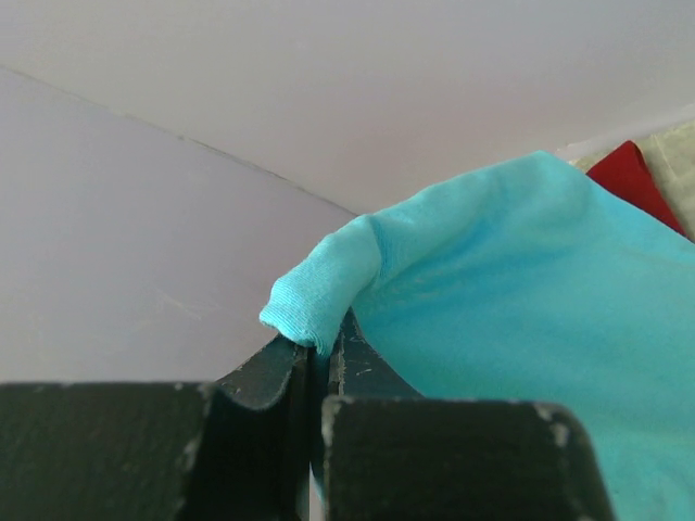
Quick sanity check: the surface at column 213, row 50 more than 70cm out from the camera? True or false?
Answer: False
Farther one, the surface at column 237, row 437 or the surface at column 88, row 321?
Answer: surface at column 88, row 321
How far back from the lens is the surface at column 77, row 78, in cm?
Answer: 33.8
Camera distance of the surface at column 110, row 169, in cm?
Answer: 36.4
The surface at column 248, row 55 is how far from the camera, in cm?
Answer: 29.3
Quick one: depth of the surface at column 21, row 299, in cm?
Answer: 31.3
